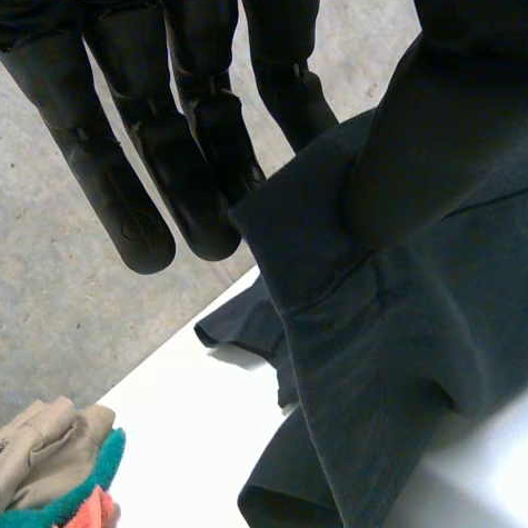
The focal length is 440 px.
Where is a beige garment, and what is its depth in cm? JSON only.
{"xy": [49, 480], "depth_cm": 36.0}
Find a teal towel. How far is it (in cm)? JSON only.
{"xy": [59, 511], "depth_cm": 31.9}
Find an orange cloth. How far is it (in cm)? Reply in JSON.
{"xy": [99, 511], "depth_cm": 30.6}
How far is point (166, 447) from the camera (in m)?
0.384
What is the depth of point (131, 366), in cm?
63.6
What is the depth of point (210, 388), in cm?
42.9
